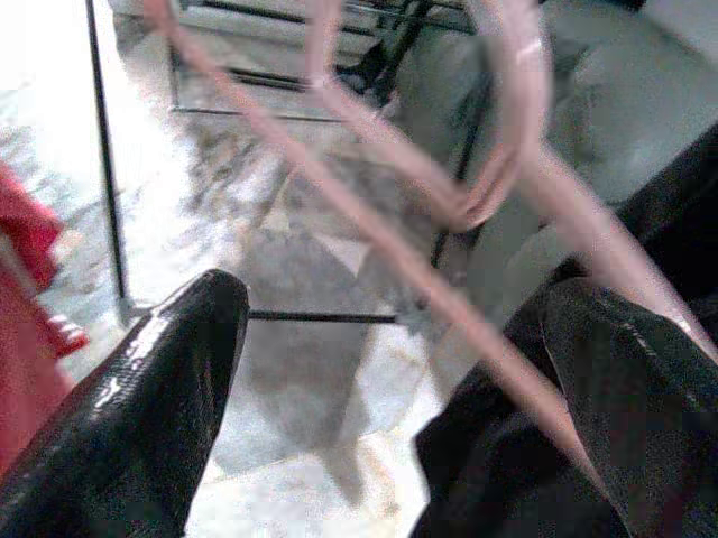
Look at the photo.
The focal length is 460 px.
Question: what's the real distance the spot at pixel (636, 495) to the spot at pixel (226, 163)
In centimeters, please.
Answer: about 109.0 cm

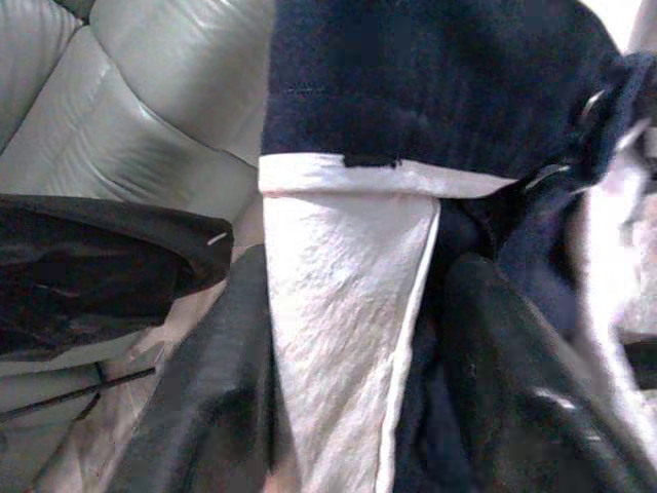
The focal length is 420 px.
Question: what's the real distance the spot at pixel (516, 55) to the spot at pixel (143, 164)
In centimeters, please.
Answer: about 77.1 cm

